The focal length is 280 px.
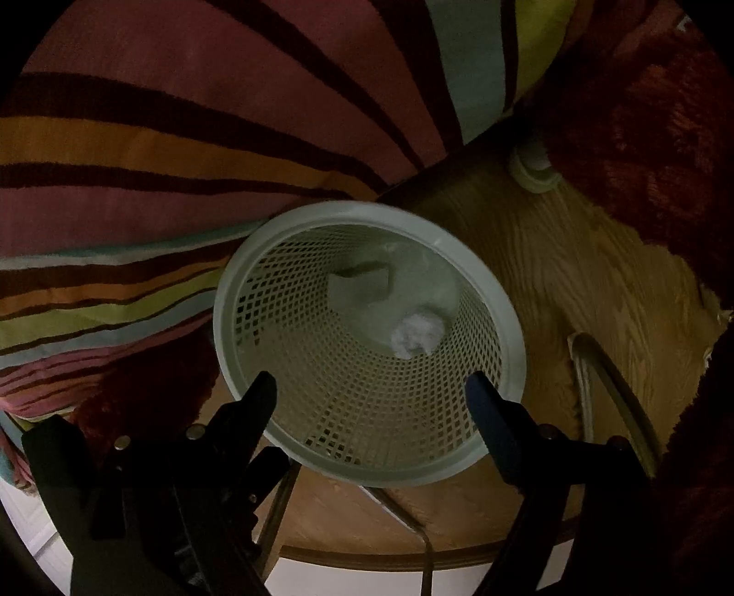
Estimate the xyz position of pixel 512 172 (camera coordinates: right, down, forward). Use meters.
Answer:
(0.182, -0.167, 0.308)

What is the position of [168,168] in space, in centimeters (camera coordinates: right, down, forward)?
(-6.8, -4.4, 6.7)

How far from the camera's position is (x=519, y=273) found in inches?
14.55

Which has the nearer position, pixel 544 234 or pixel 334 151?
pixel 334 151

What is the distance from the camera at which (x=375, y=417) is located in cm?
29.9

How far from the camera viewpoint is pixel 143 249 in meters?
0.096

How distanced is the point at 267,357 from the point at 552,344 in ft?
1.374

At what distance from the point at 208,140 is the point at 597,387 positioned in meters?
0.565

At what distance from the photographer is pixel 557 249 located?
0.344 m

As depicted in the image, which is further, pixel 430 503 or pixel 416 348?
pixel 430 503

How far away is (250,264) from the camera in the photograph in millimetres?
196

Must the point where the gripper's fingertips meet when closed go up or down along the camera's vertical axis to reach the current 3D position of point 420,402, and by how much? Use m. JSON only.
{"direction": "down", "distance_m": 0.076}

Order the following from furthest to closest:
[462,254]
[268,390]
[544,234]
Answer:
[544,234] > [462,254] > [268,390]

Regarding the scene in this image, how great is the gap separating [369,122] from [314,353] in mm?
286

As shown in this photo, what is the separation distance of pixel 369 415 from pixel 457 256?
8.70 inches

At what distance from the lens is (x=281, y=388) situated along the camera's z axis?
281mm

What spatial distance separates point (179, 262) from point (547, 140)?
0.942 ft

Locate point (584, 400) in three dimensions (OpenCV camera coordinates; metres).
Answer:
(0.373, 0.177, 0.368)

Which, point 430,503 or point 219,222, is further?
point 430,503

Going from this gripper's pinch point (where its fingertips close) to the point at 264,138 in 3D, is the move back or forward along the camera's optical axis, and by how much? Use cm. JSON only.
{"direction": "back", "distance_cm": 4.4}

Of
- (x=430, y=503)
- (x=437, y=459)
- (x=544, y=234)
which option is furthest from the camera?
(x=430, y=503)

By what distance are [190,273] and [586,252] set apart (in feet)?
1.586

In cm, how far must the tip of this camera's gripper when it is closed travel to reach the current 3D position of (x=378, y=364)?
25.2

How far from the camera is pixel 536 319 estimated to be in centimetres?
38.4

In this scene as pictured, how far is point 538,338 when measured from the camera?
15.43 inches

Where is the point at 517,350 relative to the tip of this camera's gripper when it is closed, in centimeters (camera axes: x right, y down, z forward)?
(9.3, -0.4, 3.5)

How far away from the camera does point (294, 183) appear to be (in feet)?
0.443
